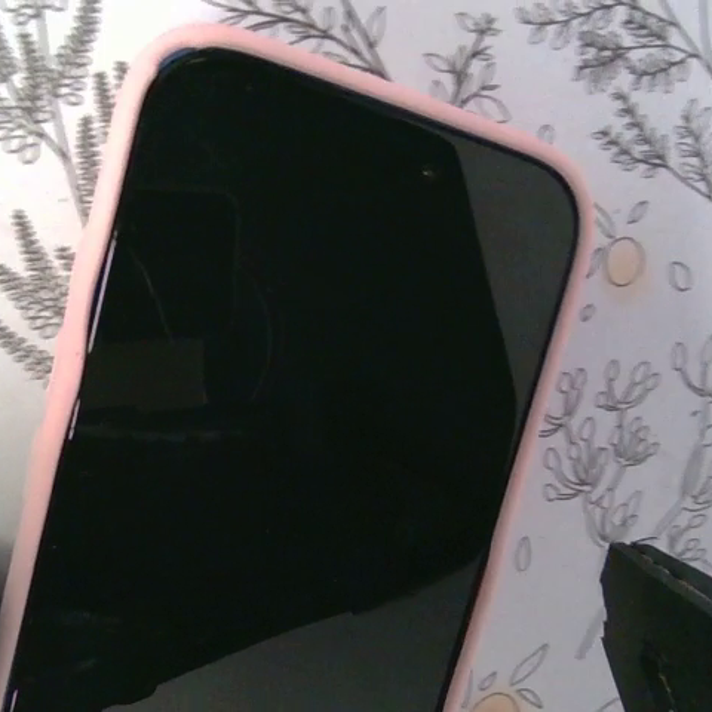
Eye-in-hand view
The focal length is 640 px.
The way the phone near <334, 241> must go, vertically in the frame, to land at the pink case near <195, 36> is up.
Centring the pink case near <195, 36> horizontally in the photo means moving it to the right.
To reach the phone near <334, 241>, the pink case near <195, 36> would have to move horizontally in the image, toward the right.
